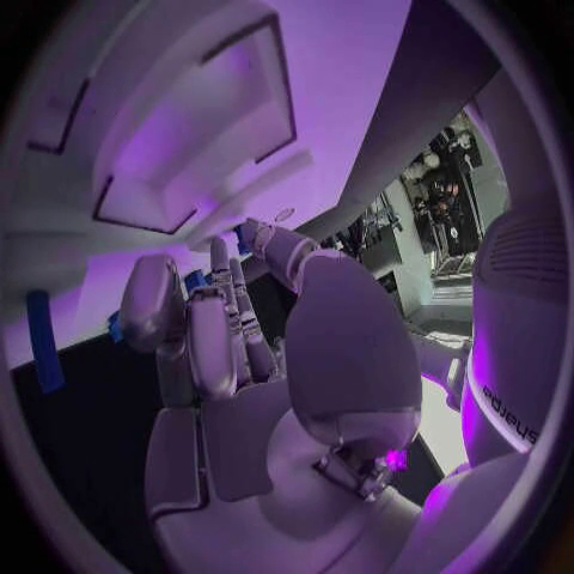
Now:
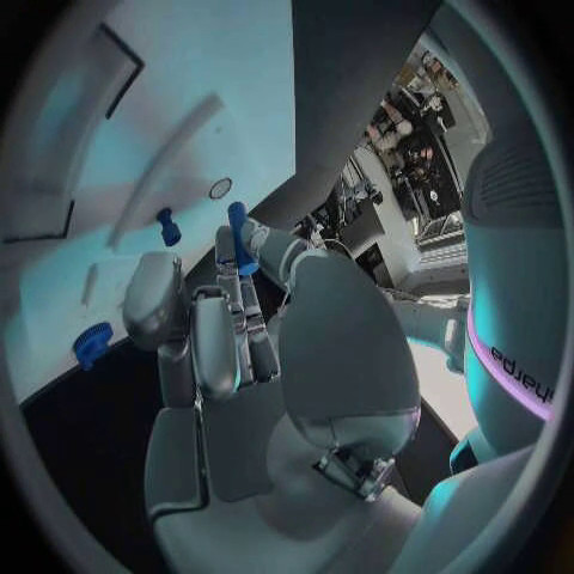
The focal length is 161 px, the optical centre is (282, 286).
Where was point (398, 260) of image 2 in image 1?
[412, 291]
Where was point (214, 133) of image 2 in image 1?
[296, 176]
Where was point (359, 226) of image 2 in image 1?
[378, 252]
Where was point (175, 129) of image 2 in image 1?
[274, 170]
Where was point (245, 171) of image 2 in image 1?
[304, 203]
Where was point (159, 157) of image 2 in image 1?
[255, 187]
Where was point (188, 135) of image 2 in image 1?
[280, 176]
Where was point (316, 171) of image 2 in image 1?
[351, 203]
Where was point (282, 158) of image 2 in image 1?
[332, 195]
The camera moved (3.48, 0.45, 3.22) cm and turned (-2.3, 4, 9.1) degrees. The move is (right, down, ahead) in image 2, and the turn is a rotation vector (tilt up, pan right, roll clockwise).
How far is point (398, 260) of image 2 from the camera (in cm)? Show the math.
In image 1: (412, 291)
Lens distortion: too large to triangulate
Depth: about 283.0 cm
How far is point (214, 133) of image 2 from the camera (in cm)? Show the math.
In image 1: (296, 176)
Lens distortion: too large to triangulate
Depth: about 7.9 cm
